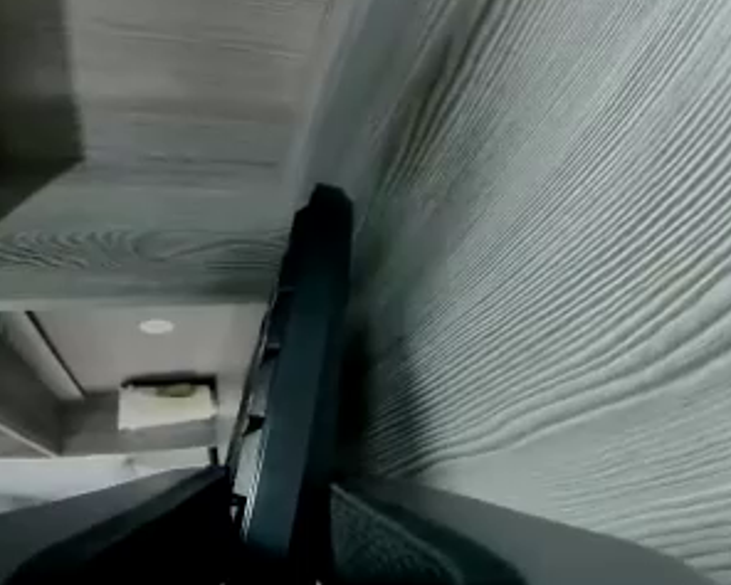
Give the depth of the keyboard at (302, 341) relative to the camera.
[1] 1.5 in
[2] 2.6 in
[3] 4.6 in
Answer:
3
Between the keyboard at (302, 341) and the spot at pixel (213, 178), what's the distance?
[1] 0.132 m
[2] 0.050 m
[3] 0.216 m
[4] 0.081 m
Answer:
3
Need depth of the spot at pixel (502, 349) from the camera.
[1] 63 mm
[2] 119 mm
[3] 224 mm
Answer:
2
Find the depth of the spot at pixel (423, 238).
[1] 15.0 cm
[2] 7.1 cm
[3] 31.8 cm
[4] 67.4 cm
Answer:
1
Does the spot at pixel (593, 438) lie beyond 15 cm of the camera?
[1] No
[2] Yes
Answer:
1
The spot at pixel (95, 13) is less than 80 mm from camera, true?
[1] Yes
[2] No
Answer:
2
